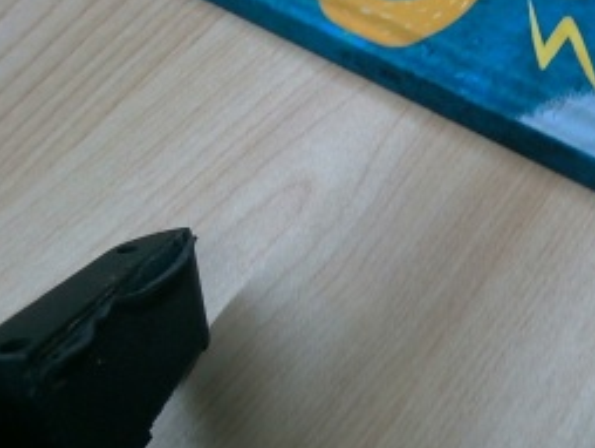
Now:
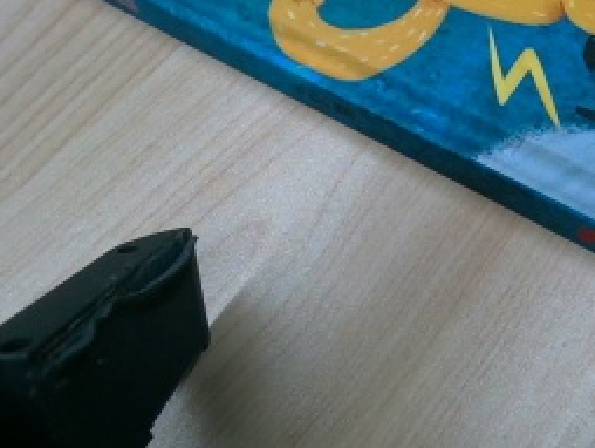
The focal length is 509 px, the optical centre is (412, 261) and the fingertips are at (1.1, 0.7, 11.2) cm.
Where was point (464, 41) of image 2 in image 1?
[505, 9]
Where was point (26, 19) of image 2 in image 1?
out of view
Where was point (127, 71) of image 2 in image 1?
[173, 39]
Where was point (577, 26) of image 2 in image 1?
out of view
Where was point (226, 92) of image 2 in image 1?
[269, 59]
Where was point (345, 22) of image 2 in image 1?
out of view
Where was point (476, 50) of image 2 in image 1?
[517, 18]
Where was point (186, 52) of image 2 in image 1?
[230, 21]
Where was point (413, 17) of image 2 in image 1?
out of view
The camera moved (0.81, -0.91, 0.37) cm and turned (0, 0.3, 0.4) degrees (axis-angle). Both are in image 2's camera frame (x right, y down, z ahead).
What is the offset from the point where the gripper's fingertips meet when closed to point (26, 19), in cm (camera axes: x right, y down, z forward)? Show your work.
In image 1: out of view, so can't triangulate
Depth by eye ~ 12.6 cm
Right of the camera ~ -9.7 cm
Down from the camera ~ -6.1 cm
From the fingertips = (right, down, depth) - fingertips = (-9.7, -6.1, 12.6) - (1.1, 0.7, 11.2) = (-10.8, -6.8, 1.4) cm
If I closed now, would that point be between the fingertips? no
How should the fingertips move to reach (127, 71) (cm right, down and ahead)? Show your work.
In image 1: (173, 39)
Lens distortion: small
Corrected for the turn = (173, 39) rotated by (0, -0.3, -0.4) degrees = (168, 40)
Parallax in x = 168 - 127 = 41 px
Pixels from centre = 168 - 412 = -244 px
Depth = (focal length * move right - pixels from centre * move ahead) / parallax = (509 * 0.81 - (-244) * 0.37) / 41 = (412.29 - (-90.28)) / 41 = 502.57 / 41 = 12.3 cm
Right of the camera = (x - centre x) * depth / focal length = (127 - 412) * 12.3 / 509 = -6.9 cm
Down from the camera = (y - centre y) * depth / focal length = (71 - 261) * 12.3 / 509 = -4.6 cm
From the fingertips = (right, down, depth) - fingertips = (-6.9, -4.6, 12.3) - (1.1, 0.7, 11.2) = (-8.0, -5.3, 1.1) cm
If I closed now, would that point be between the fingertips? no
